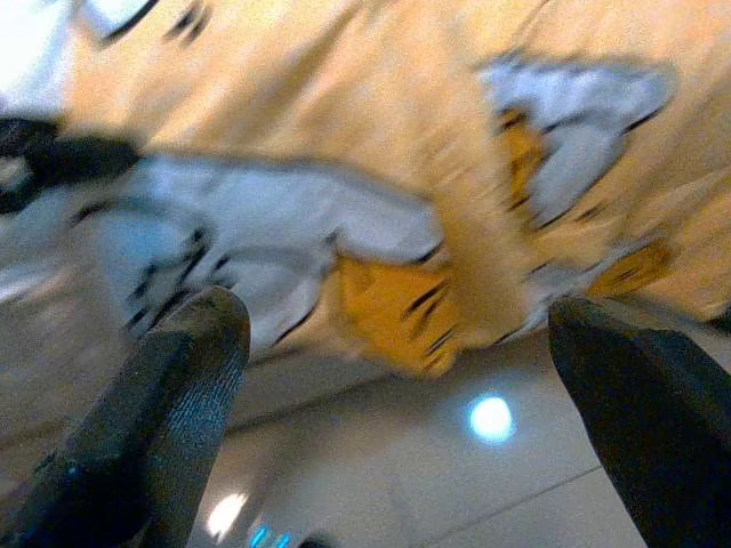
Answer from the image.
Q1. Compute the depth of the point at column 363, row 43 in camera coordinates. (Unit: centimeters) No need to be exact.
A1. ~27cm

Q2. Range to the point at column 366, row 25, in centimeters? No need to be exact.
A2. ~26cm

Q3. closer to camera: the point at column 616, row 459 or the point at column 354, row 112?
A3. the point at column 616, row 459

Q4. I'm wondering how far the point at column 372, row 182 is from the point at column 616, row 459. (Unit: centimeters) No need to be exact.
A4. ~24cm

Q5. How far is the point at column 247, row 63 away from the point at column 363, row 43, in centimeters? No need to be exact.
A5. ~7cm

